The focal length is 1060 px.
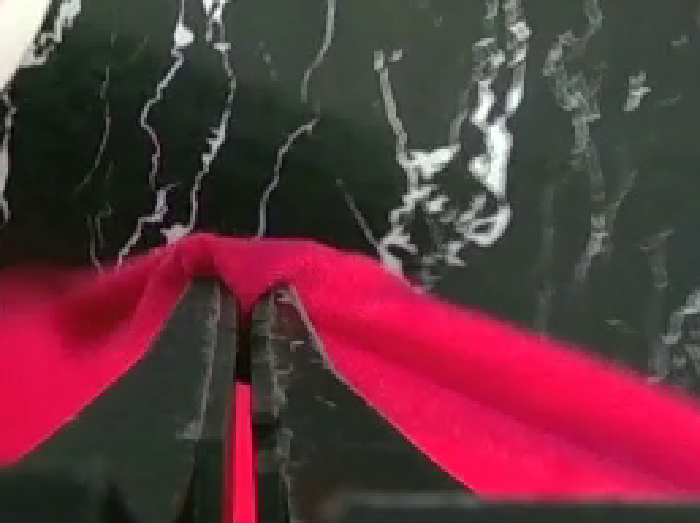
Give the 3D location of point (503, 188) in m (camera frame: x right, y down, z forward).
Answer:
(0.061, -0.030, 0.432)

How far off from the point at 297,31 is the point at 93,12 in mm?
77

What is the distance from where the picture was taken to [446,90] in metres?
0.414

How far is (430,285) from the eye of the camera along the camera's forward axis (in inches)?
16.40

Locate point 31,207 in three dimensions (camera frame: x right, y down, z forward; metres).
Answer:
(-0.102, -0.017, 0.331)

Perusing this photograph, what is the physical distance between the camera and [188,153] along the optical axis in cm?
35.9

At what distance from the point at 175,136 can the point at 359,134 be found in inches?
2.91

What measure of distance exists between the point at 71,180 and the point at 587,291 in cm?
23.0

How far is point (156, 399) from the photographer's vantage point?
0.101 m

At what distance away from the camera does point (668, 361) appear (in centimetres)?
48.9

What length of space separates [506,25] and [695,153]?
121 millimetres

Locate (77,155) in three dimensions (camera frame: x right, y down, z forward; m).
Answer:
(-0.089, -0.035, 0.338)

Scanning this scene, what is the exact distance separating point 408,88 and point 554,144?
0.252 ft

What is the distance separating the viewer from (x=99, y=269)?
34.5 cm

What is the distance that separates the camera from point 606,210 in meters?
0.463

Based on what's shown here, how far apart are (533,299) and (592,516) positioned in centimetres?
41.3

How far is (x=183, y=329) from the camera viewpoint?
124 millimetres

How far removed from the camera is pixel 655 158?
0.476 metres
